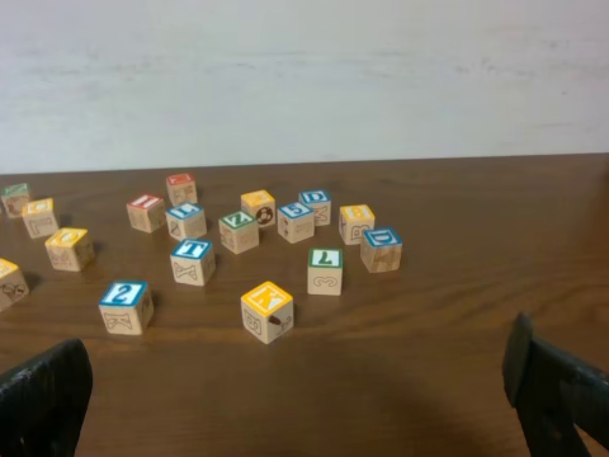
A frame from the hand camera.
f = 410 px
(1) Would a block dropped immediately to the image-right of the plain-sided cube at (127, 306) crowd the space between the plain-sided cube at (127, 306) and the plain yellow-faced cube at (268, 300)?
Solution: yes
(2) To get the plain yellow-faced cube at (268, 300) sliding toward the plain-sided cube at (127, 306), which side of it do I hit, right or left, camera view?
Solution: right
